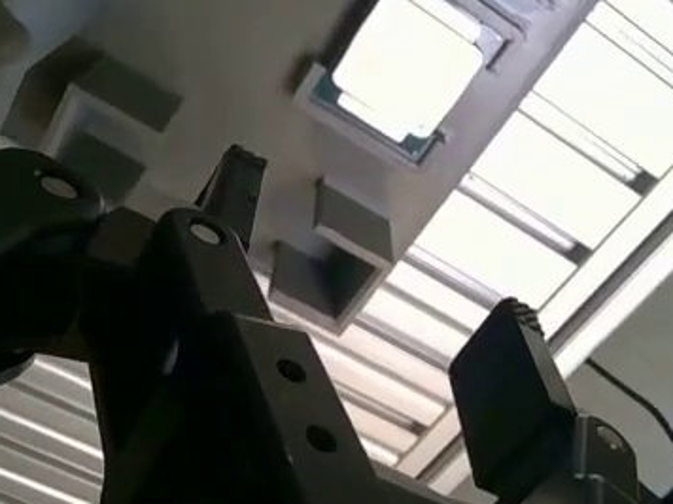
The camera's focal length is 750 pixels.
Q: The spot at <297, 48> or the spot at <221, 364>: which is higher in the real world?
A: The spot at <221, 364> is higher.
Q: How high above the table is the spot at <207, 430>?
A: Its height is 8.3 in.
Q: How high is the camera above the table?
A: It's 10.8 in up.
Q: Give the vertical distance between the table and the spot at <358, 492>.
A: Its height is 8.8 in.
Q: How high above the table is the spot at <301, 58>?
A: It's 0.0 in up.
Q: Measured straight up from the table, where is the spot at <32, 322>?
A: It's 7.7 in up.
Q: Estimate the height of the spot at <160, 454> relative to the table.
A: Its height is 8.3 in.
